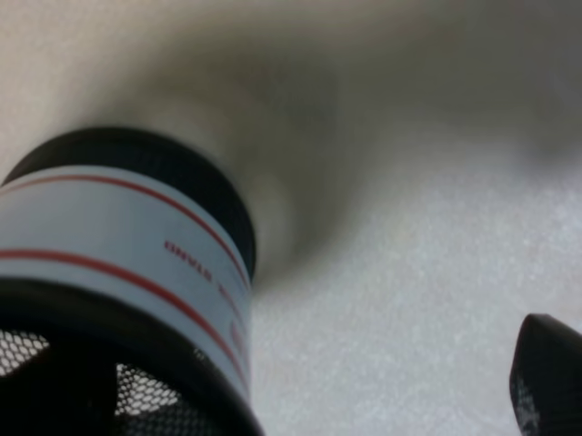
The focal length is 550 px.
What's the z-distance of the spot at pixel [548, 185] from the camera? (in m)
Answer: About 0.181m.
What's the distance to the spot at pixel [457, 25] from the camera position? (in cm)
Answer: About 15.8cm.
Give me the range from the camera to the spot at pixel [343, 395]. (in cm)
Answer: About 21.4cm.
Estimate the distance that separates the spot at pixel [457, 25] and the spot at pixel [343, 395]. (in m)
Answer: About 0.138m.
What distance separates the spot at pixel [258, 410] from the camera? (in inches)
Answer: About 8.4in.
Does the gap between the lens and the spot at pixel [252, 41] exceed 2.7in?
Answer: Yes.
